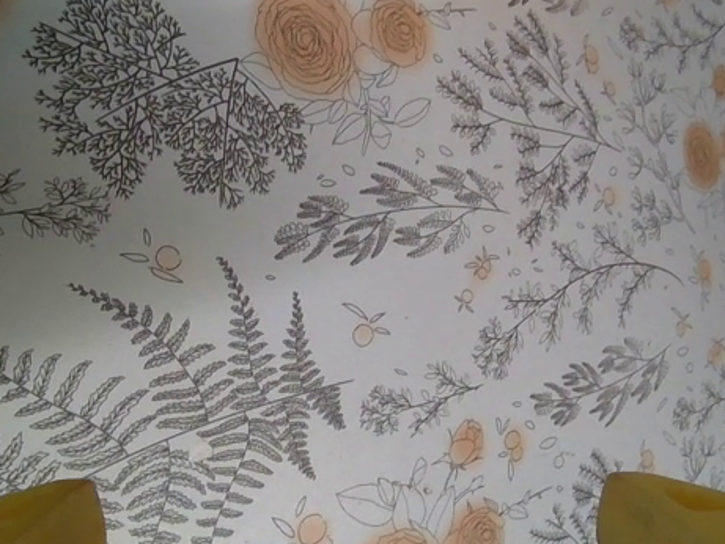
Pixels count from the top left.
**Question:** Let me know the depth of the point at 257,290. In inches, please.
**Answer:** Roughly 7.6 in.

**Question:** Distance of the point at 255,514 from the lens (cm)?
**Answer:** 18.9 cm or so.

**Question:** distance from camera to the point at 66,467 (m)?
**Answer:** 0.159 m or so.

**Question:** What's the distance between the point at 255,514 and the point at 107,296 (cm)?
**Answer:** ~8.1 cm

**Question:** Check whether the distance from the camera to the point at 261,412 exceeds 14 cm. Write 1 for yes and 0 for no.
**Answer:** 1

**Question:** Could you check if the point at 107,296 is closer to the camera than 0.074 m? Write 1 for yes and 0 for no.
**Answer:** 0

